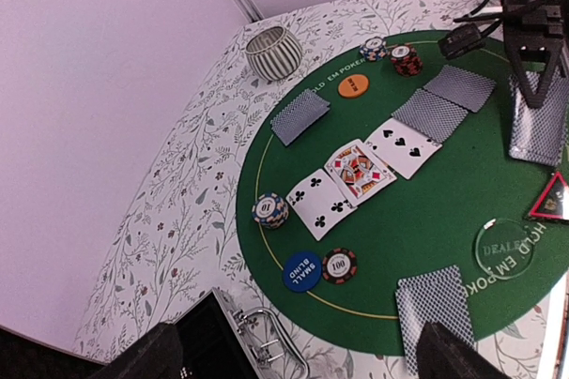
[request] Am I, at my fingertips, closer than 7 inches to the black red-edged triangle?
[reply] no
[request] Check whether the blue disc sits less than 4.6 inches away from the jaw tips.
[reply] no
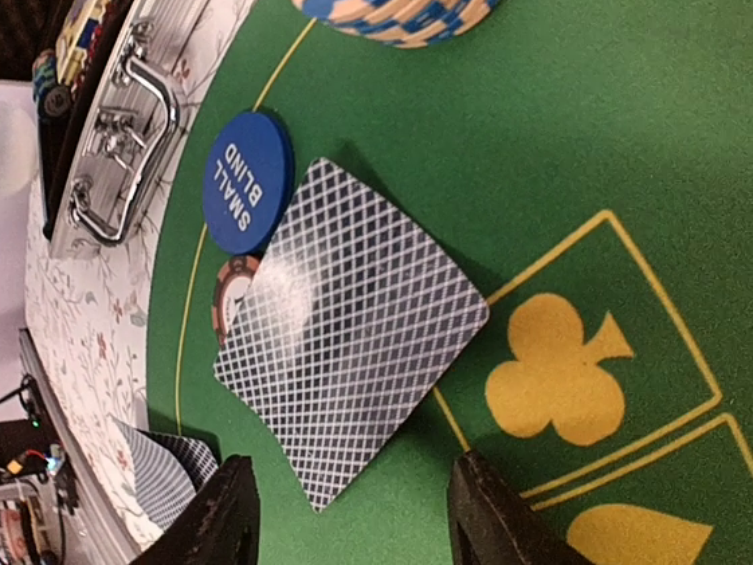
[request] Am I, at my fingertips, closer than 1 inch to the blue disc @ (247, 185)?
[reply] no
